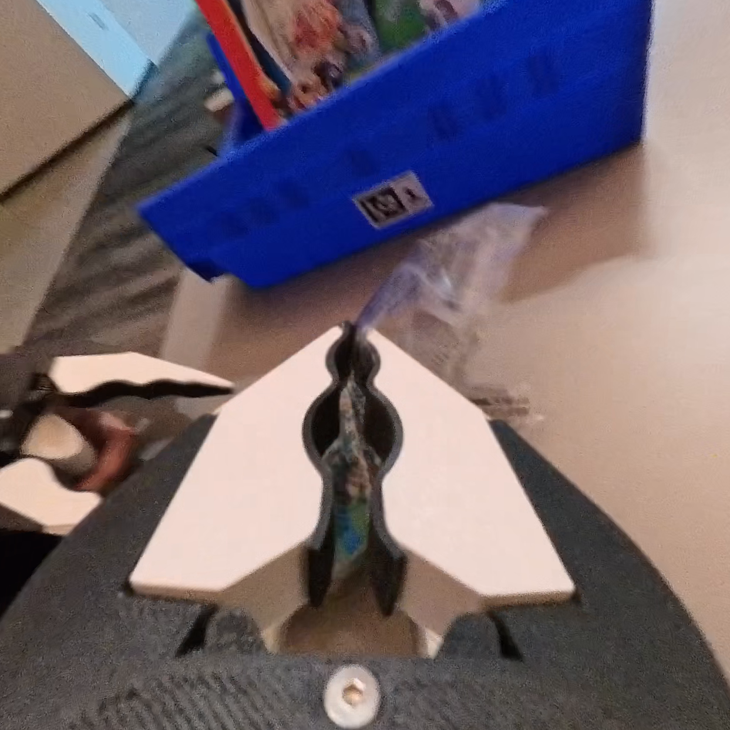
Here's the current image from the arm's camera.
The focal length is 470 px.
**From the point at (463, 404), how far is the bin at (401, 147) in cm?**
19.4

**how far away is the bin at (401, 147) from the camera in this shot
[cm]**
25.0

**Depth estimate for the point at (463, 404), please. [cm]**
9.9

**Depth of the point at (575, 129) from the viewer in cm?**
24.3

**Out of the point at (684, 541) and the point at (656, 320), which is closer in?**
point at (684, 541)

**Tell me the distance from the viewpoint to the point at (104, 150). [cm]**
340.1

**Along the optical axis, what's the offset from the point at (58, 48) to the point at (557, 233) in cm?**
-303.2

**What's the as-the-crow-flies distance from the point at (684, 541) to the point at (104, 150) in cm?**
412.8

